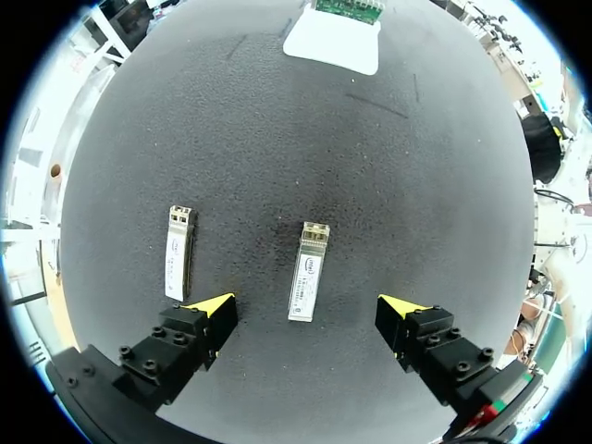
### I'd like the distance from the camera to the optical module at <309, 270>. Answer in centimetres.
~10.4 centimetres

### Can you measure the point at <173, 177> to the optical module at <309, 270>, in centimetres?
~10.4 centimetres

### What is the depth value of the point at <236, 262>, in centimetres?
~10.7 centimetres

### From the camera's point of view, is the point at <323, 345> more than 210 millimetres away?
nope

